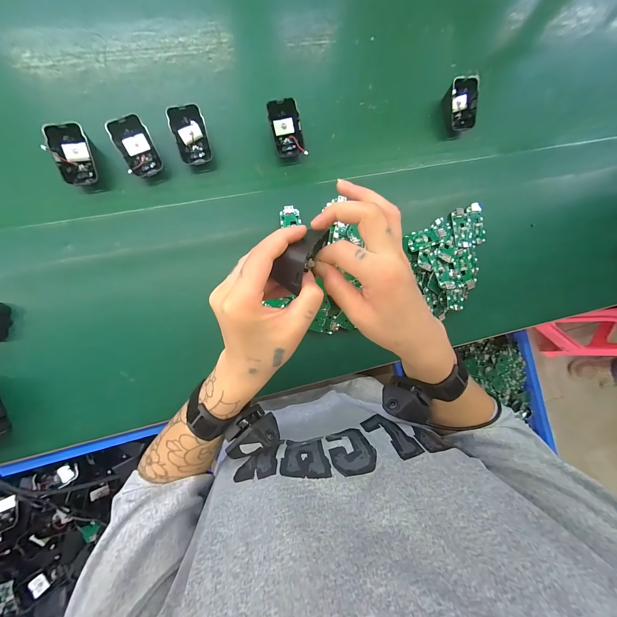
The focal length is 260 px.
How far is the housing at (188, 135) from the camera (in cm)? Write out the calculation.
Edges: (182, 106), (197, 166)
Actual size ≈ 8.6 cm
Size in the image = √((197 − 182)² + (166 − 106)²) = 62 px
Distance = focal length × actual size / size in the image = 260 × 8.6 / 62 = 36.1 cm
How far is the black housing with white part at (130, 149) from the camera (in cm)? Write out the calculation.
Edges: (120, 117), (151, 177)
Actual size ≈ 9.0 cm
Size in the image = √((151 − 120)² + (177 − 117)²) = 68 px
Distance = focal length × actual size / size in the image = 260 × 9.0 / 68 = 34.4 cm
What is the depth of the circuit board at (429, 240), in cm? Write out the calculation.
Edges: (406, 243), (451, 231)
Actual size ≈ 7.3 cm
Size in the image = √((451 − 406)² + (243 − 231)²) = 47 px
Distance = focal length × actual size / size in the image = 260 × 7.3 / 47 = 40.4 cm
